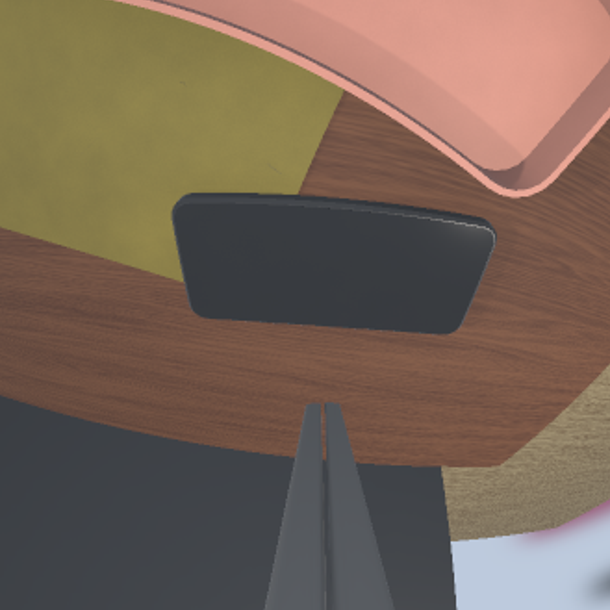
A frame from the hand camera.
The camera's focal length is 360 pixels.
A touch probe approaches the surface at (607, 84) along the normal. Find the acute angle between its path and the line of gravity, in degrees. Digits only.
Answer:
90
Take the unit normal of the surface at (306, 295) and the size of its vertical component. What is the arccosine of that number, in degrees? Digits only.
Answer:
0
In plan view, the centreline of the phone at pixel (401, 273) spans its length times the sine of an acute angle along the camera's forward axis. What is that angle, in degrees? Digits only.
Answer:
2
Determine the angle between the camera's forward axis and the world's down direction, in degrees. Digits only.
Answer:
41
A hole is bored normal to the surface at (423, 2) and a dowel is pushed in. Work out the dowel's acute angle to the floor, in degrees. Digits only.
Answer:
90
